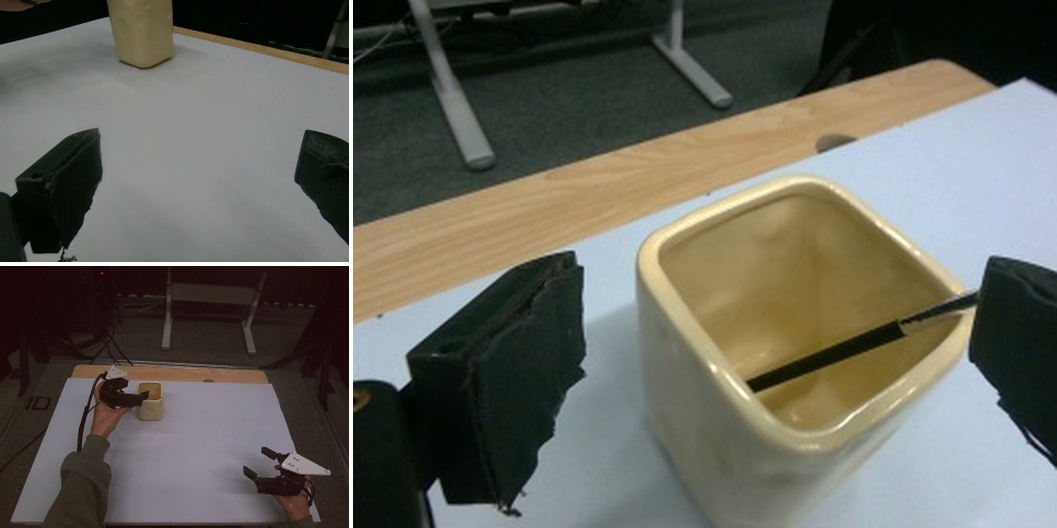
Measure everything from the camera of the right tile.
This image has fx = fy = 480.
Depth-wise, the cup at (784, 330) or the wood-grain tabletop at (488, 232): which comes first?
The cup
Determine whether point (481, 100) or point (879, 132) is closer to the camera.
Point (879, 132)
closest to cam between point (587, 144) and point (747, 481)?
Point (747, 481)
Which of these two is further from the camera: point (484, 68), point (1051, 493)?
Point (484, 68)
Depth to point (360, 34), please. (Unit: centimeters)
About 171.7cm
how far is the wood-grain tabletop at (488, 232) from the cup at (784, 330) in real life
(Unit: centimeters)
About 21.2cm
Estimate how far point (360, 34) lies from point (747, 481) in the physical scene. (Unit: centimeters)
About 216.4cm
